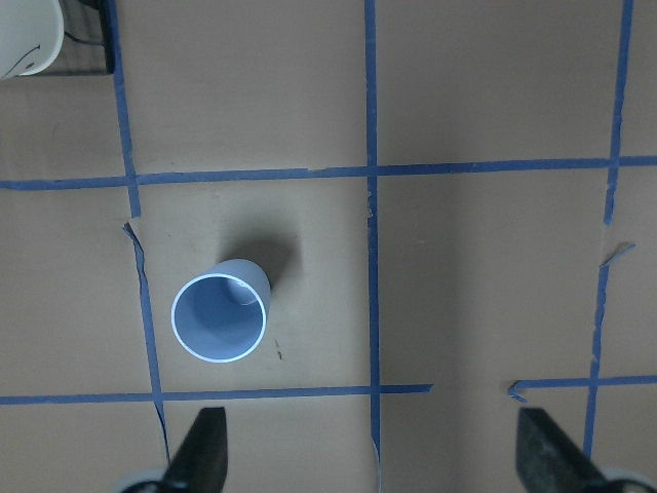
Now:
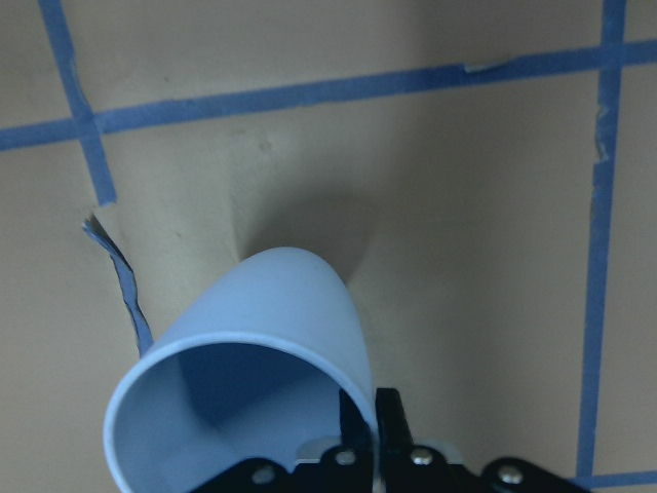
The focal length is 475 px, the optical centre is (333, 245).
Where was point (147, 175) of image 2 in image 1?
[157, 205]
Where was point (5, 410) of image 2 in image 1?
[61, 325]
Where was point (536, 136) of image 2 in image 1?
[340, 202]
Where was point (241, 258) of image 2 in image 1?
[200, 250]
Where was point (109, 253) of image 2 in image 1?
[133, 241]
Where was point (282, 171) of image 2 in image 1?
[222, 209]
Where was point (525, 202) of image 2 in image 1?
[336, 233]
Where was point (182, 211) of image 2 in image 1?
[172, 224]
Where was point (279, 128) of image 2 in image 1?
[222, 189]
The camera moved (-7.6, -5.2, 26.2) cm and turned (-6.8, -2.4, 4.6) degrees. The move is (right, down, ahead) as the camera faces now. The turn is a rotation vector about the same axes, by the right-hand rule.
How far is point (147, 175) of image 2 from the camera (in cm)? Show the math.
Same point in image 1: (157, 205)
Lens distortion: small
Without the rotation = (157, 205) rotated by (6.8, 2.4, -4.6) degrees = (172, 162)
Parallax in x = 172 − 147 = 25 px
Pixels from centre = 172 − 333 = -161 px
Depth = (focal length × move right − pixels from centre × move ahead) ÷ parallax = (475 × (-7.6) − (-161) × 26.2) ÷ 25 = (-3610 − (-4218.2)) ÷ 25 = 608.2 ÷ 25 = 24.3 cm
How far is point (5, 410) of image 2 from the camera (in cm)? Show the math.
Same point in image 1: (61, 325)
Lens distortion: small
Without the rotation = (61, 325) rotated by (6.8, 2.4, -4.6) degrees = (95, 287)
Parallax in y = 287 − 410 = -123 px
Pixels from centre = 287 − 245 = 42 px
Depth = (focal length × move down − pixels from centre × move ahead) ÷ parallax = (475 × (-5.2) − 42 × 26.2) ÷ (-123) = (-2470 − 1100.4) ÷ (-123) = -3570.4 ÷ (-123) = 29.0 cm
